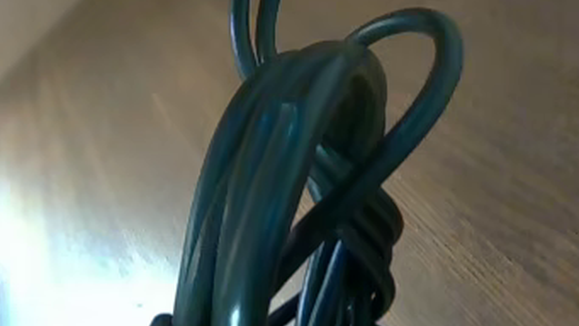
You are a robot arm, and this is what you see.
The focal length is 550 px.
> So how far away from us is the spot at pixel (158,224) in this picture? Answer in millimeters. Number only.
383
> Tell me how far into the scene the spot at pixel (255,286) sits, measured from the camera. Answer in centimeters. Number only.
7.8
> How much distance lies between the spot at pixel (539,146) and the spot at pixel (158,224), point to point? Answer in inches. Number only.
9.5
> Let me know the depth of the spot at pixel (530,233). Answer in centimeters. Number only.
25.3
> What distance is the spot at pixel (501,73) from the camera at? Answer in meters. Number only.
0.306
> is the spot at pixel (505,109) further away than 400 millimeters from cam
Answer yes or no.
No.
